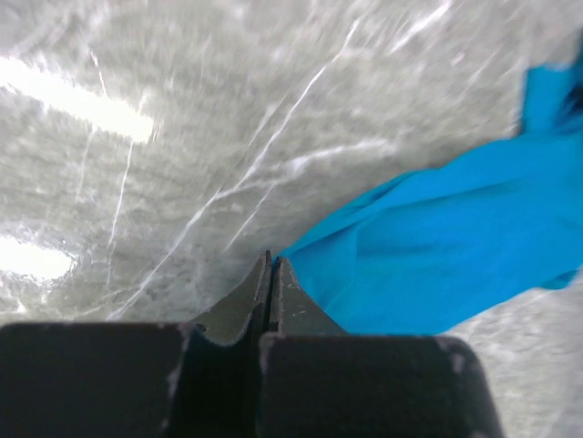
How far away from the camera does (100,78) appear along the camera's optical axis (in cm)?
20.6

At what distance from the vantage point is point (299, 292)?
0.10m

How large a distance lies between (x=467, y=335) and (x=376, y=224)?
17.3 centimetres

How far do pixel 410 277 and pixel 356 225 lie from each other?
0.08 m

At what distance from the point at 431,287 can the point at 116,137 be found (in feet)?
0.92

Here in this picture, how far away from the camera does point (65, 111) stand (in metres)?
0.20

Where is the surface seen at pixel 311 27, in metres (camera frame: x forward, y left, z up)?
(0.256, -0.016, 0.140)

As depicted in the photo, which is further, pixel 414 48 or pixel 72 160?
pixel 414 48

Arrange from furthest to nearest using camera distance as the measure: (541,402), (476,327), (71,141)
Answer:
(541,402), (476,327), (71,141)

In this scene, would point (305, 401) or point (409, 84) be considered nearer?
point (305, 401)

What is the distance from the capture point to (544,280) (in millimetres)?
373

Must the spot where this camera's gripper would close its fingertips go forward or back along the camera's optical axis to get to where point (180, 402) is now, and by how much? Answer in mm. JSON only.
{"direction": "back", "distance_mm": 114}

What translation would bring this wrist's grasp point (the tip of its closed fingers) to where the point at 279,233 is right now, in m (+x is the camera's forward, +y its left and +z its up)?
(0.114, 0.002, 0.009)

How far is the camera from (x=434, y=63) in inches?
12.09

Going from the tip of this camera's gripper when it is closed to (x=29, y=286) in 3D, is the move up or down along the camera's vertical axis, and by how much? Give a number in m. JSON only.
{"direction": "down", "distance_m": 0.019}

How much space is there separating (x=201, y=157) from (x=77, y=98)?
0.08 m

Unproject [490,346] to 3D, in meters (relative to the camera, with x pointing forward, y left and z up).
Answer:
(0.379, -0.215, -0.134)

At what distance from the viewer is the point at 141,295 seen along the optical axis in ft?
0.75

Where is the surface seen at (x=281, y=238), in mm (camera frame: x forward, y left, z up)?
(265, 6, -13)

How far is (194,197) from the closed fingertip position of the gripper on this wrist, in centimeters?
10.8

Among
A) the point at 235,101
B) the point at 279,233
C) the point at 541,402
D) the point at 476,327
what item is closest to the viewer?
the point at 235,101

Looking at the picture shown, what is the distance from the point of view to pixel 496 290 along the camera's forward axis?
0.35 m

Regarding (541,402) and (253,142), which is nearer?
(253,142)

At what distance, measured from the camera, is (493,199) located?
1.117 ft

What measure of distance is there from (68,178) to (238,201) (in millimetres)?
102

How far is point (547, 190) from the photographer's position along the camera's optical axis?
0.36 metres
